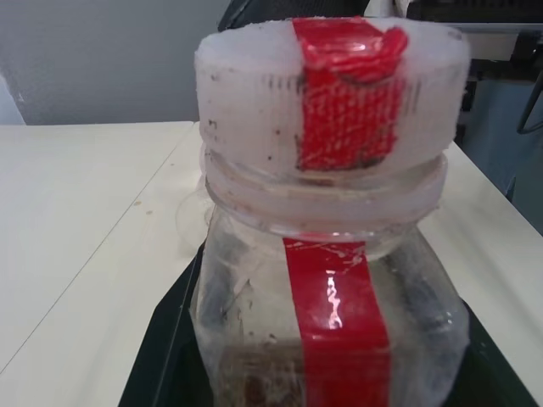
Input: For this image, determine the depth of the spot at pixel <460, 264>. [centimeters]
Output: Around 26.3 cm.
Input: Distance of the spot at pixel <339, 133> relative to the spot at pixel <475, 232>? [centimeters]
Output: 28.7 cm
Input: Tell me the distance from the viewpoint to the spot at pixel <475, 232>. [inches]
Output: Maybe 11.5 in.
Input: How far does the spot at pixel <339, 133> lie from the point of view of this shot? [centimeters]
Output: It's about 6.1 cm away.
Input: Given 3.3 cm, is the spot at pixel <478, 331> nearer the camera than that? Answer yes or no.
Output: no
